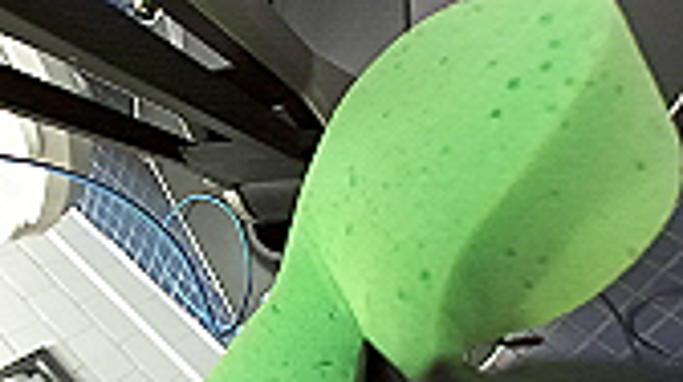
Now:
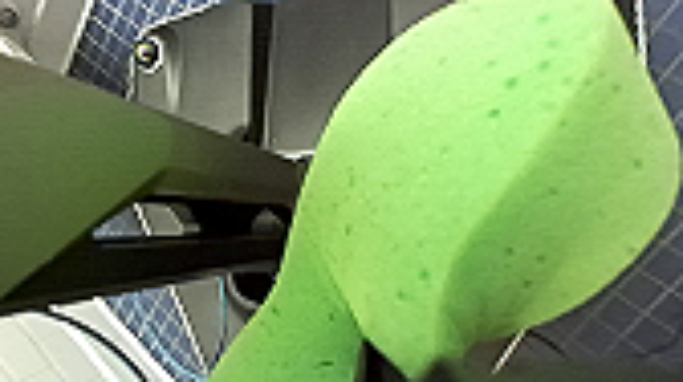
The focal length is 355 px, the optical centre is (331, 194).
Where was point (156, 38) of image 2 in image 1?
out of view
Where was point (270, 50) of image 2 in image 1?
out of view
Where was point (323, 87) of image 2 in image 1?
[334, 22]
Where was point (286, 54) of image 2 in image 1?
out of view
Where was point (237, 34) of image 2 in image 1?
out of view
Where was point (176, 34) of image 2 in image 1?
out of view
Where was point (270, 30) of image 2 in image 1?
out of view
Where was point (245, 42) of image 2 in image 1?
out of view
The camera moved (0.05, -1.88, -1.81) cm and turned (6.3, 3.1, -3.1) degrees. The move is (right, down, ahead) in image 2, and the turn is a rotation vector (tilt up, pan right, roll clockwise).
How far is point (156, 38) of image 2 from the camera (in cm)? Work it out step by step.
In image 1: out of view, so can't triangulate
Depth ~ 52.4 cm
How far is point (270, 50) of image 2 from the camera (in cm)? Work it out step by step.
In image 1: out of view, so can't triangulate
Depth ~ 51.2 cm
